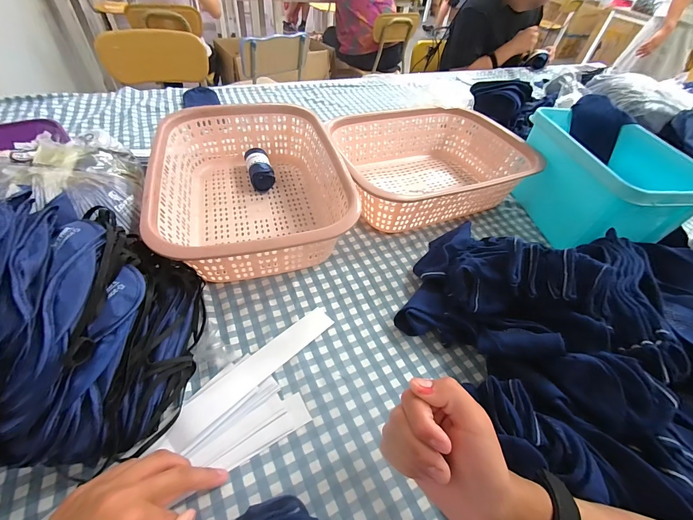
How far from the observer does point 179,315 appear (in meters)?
0.34

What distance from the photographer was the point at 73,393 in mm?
252

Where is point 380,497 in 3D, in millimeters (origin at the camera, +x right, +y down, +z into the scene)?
(33, 231, 301)

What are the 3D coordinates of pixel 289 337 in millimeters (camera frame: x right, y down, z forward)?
(-74, 100, 401)

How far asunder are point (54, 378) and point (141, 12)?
1.95 metres

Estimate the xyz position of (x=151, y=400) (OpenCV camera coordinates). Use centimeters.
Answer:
(-18.6, 13.4, 29.3)

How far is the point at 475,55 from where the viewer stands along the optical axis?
128.7 centimetres

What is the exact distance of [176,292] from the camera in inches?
13.94

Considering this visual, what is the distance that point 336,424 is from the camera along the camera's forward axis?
33.9cm

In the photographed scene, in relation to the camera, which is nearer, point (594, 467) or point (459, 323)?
point (594, 467)

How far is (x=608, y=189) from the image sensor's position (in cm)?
45.3

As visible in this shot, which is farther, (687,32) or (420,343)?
(687,32)

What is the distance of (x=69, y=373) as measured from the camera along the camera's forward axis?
253mm

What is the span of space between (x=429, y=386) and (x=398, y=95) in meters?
0.97

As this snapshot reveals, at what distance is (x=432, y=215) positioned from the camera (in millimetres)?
533

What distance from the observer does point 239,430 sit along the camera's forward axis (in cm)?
32.5

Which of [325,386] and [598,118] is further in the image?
[598,118]

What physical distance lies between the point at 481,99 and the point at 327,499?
3.093ft

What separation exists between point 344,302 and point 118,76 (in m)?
1.32

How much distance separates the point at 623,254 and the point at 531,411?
0.860 feet

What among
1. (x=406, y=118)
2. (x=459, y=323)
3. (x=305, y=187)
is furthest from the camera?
(x=406, y=118)

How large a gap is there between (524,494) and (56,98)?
44.31 inches

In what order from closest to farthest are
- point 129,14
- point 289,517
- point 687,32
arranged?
point 289,517 → point 129,14 → point 687,32
